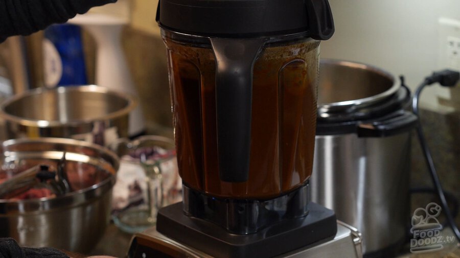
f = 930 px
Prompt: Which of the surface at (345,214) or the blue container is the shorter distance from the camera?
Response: the surface at (345,214)

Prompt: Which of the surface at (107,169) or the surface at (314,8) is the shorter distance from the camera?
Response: the surface at (314,8)

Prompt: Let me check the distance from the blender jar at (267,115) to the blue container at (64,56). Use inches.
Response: 38.2 in

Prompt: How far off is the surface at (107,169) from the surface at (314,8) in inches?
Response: 20.3 in

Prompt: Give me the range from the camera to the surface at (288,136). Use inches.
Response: 38.4 in

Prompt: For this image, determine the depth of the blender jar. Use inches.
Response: 37.6 in

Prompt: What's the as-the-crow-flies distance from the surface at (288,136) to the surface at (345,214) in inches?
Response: 10.6 in

